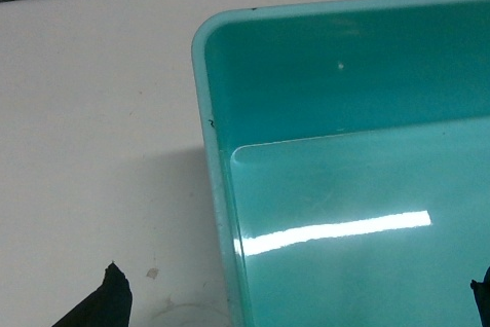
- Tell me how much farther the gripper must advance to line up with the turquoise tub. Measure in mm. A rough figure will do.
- About 146 mm
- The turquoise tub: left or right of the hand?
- Right
